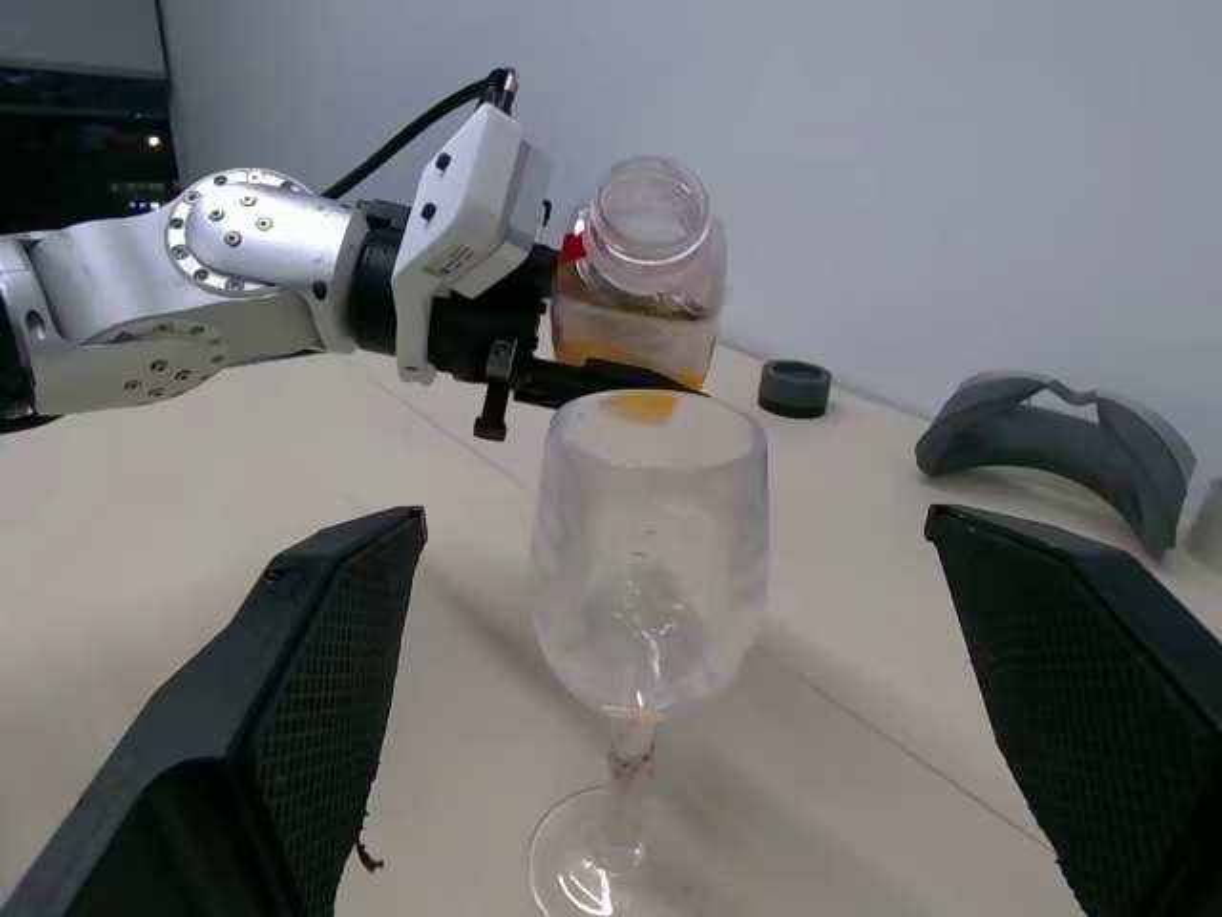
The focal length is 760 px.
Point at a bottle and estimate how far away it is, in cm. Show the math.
Pixel: (638, 297)
Edge pixels: (626, 361), (666, 159)
Size in pixels = √((666 - 626)² + (361 - 159)²) = 206 px
Real size ≈ 7.0 cm
Depth = focal length · real size / size in pixels = 760 · 7.0 / 206 = 25.8 cm
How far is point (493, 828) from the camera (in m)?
0.279
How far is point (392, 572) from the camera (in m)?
0.089
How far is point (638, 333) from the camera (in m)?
0.264
